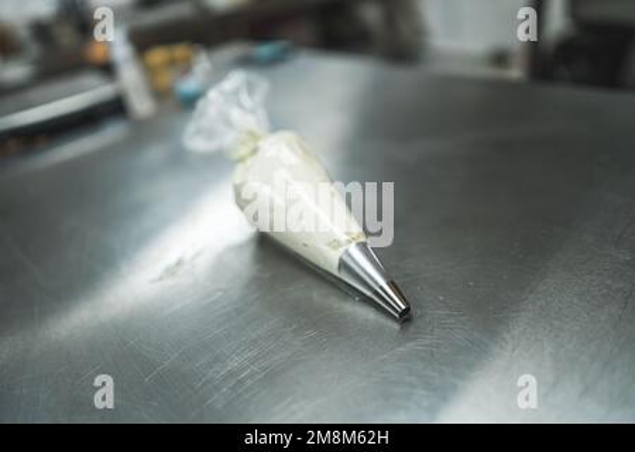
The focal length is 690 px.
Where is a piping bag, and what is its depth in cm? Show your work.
Pixel: (288, 187)
Opposite edges: (206, 93), (401, 319)
Span in pixels = √((401 − 206)² + (319 − 93)²) = 298 px
Physical span ≈ 20.4 cm
Depth = focal length × physical span / span in pixels = 690 × 20.4 / 298 = 47.2 cm
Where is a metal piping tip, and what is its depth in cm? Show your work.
Pixel: (373, 280)
Opposite edges: (346, 249), (407, 317)
Span in pixels = √((407 − 346)² + (317 − 249)²) = 91 px
Physical span ≈ 5.6 cm
Depth = focal length × physical span / span in pixels = 690 × 5.6 / 91 = 42.5 cm
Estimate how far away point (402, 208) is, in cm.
52.4
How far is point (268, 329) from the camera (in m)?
0.43
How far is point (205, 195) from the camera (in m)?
0.59
